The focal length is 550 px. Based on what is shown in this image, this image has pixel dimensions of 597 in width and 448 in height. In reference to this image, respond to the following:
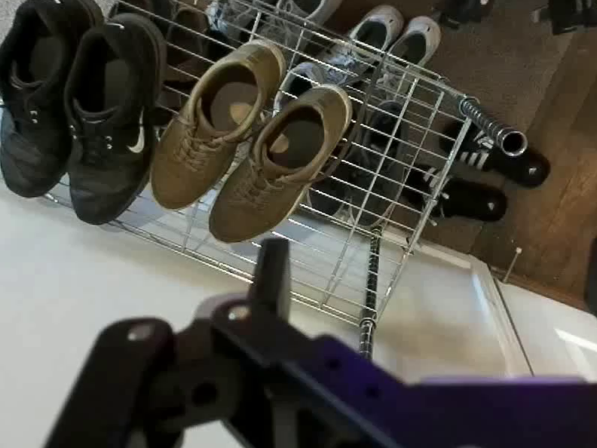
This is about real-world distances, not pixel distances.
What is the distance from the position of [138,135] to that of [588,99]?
43.62 inches

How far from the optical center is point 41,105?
0.794 metres

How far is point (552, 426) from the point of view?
0.086 m

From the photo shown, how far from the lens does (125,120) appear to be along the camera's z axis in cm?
78.1

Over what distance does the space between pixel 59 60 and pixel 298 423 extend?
2.573 ft

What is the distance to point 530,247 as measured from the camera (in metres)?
1.491

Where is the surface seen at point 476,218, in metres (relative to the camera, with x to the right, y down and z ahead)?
(0.479, -0.015, 1.452)

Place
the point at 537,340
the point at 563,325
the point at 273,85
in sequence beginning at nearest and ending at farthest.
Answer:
the point at 273,85 < the point at 537,340 < the point at 563,325

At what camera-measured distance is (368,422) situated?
0.080 metres

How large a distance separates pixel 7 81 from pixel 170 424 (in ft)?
2.665

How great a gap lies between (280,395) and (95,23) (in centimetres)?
82.2

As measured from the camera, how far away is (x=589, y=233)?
145.2 cm

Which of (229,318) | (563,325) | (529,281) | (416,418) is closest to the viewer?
(416,418)

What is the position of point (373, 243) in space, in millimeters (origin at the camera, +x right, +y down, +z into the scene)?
(174, 44, 1268)

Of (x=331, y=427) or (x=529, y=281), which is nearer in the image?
(x=331, y=427)

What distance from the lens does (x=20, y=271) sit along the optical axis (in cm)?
77.8

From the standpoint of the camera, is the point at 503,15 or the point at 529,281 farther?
the point at 529,281

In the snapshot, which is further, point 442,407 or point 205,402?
point 205,402

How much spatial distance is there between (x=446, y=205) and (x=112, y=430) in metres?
1.439

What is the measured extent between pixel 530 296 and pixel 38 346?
45.02 inches

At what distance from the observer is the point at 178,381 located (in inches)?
4.45

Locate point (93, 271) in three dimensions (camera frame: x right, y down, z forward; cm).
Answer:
(-29.8, 7.0, 83.7)

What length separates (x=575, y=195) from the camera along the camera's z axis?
4.673 ft
